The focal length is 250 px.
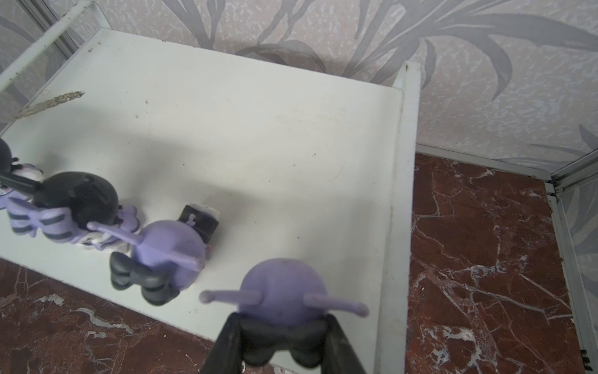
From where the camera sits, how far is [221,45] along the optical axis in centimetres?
51.1

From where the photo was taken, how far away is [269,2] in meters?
0.424

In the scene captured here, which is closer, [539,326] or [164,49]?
[164,49]

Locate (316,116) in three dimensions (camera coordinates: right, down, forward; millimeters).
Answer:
(13, -51, 194)

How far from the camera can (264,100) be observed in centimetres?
19.8

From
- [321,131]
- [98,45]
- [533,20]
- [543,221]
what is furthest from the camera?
[543,221]

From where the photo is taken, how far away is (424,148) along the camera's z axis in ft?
2.017

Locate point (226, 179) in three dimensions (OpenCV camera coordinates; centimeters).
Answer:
(-5.0, -0.5, 16.7)

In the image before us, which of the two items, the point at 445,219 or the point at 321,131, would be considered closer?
the point at 321,131

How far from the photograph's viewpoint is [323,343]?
0.284 feet

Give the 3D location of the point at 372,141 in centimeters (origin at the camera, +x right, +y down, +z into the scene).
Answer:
(5.2, -3.1, 18.7)

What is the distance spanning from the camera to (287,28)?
45.6 cm

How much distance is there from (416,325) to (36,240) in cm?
50.9

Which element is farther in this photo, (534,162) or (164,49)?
(534,162)

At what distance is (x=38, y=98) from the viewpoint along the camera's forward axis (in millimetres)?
188

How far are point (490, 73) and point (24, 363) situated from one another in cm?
91.1

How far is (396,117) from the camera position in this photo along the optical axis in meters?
0.197

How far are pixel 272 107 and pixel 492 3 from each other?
389mm

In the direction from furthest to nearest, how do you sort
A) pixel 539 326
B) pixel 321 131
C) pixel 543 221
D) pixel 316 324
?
pixel 543 221 > pixel 539 326 > pixel 321 131 > pixel 316 324

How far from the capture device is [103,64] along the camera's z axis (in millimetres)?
208

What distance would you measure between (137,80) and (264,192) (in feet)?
0.489

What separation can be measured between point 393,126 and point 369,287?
0.365 ft

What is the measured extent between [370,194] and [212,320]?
0.118m
